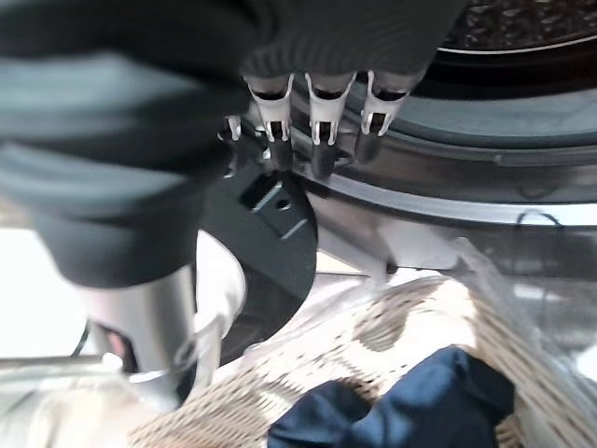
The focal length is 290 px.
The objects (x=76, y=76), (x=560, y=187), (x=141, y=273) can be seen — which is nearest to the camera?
(x=76, y=76)

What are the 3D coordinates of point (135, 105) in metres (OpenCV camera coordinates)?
(-0.023, -0.021, 0.046)

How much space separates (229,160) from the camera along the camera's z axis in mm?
67

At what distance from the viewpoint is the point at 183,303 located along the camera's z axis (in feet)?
0.251

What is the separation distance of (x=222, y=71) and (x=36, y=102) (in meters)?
0.029

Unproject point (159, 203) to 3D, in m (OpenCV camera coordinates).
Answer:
(-0.025, -0.007, 0.058)

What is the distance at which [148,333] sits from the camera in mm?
74

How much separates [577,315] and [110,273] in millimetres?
327

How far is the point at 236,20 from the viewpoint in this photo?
50mm

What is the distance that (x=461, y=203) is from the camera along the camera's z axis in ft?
0.811

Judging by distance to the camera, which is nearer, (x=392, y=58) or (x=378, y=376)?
(x=392, y=58)

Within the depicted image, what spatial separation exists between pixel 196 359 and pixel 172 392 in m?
0.010

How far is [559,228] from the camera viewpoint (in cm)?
22.7

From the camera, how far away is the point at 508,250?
0.249m

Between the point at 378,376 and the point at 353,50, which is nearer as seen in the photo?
the point at 353,50

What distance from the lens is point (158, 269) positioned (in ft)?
0.221

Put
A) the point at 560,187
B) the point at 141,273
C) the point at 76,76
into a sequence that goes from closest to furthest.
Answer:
1. the point at 76,76
2. the point at 141,273
3. the point at 560,187

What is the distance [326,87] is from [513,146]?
0.202 meters

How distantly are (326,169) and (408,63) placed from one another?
9.5 cm

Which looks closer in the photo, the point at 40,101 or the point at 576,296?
the point at 40,101

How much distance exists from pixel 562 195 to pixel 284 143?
0.723 feet

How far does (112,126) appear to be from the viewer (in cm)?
4.7

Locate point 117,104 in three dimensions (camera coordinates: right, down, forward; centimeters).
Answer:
(-2.6, -2.1, 4.6)
